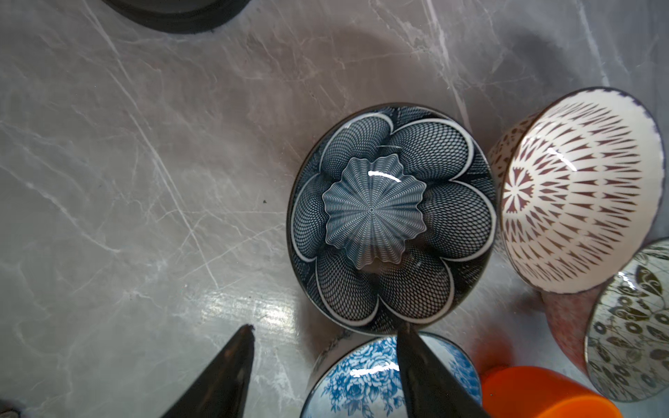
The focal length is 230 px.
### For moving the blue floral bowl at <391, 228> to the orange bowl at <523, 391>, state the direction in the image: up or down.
Down.

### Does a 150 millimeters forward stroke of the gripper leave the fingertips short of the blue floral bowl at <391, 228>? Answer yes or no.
No.

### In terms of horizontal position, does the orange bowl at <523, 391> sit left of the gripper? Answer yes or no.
No.

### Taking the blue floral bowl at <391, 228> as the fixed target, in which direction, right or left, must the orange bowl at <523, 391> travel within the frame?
Left.

